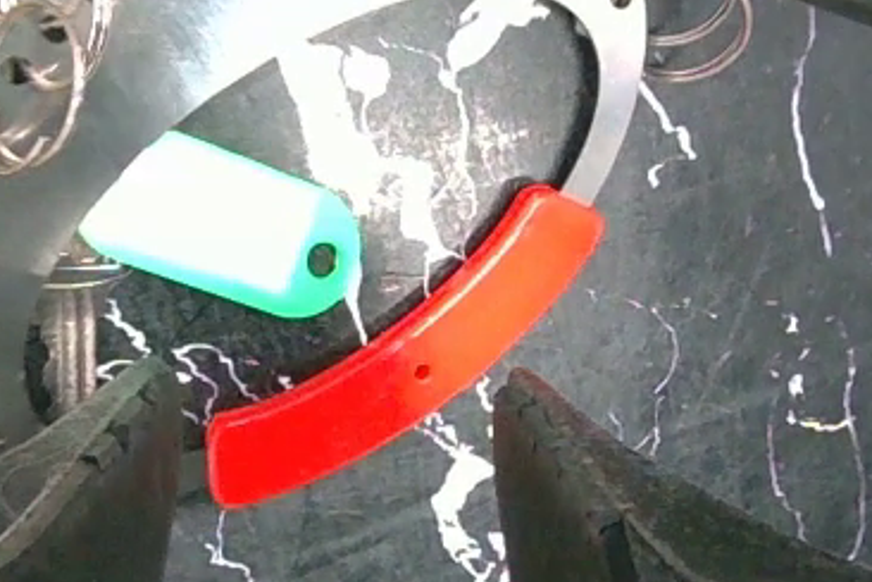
Prompt: If the robot was trying to centre the small green tag at pixel (208,220), did its aim overshoot to the right?
A: no B: yes
Response: B

Prompt: If this image were projected onto a see-through screen, is the red plastic segment at pixel (301,435) on the left or right for viewers on the projector's side?
A: right B: left
Response: B

